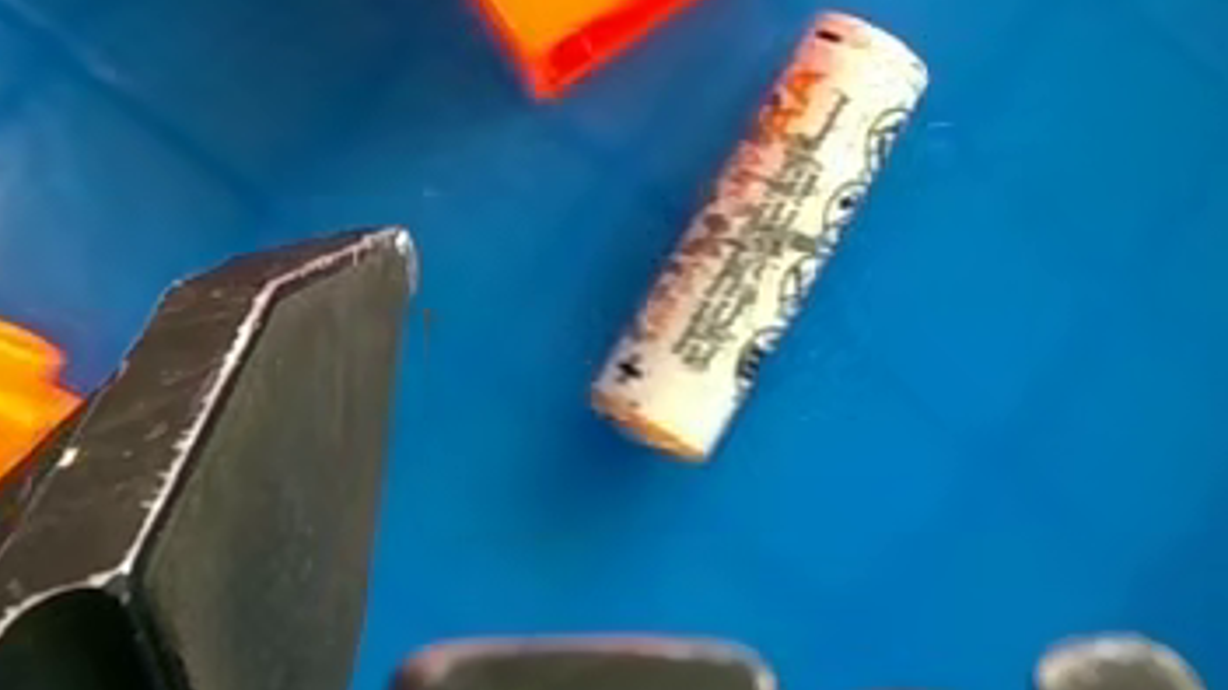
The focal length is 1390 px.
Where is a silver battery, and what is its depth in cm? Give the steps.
Pixel: (764, 232)
Endpoints: (639, 440), (884, 32)
Size in pixels = √((884 - 639)² + (440 - 32)²) = 476 px
Physical size ≈ 4.9 cm
Distance = focal length × physical size / size in pixels = 1390 × 4.9 / 476 = 14.3 cm
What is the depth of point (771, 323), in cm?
14.1
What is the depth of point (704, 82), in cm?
15.0
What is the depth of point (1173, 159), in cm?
15.7
